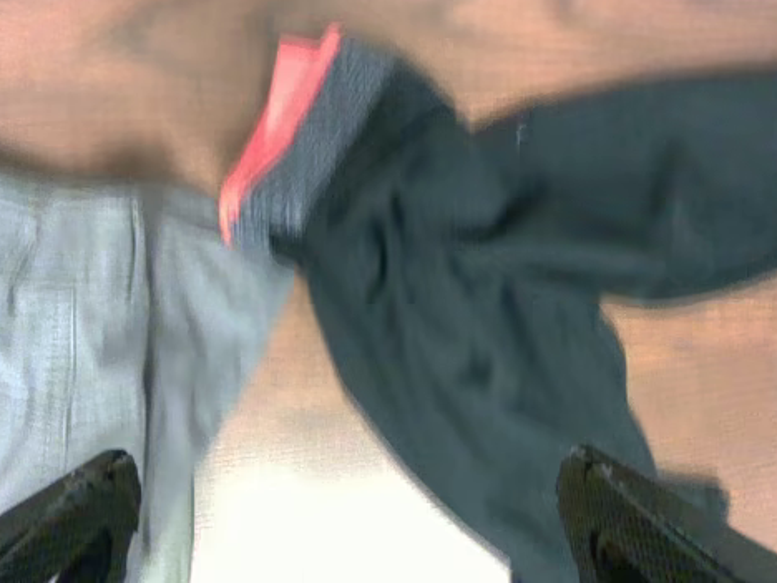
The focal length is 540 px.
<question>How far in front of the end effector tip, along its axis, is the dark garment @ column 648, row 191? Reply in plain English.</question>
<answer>Roughly 28.3 centimeters.</answer>
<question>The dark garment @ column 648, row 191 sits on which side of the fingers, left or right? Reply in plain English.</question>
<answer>Right, judging by the image.</answer>
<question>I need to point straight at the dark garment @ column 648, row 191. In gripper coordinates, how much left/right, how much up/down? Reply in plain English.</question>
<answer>Move the gripper 20.1 centimeters to the right and 3.1 centimeters down.</answer>
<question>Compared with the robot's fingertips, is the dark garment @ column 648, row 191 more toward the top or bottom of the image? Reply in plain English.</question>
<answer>The dark garment @ column 648, row 191 is nearer the top of the image than the robot's fingertips.</answer>
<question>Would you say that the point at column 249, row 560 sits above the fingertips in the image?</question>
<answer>No.</answer>
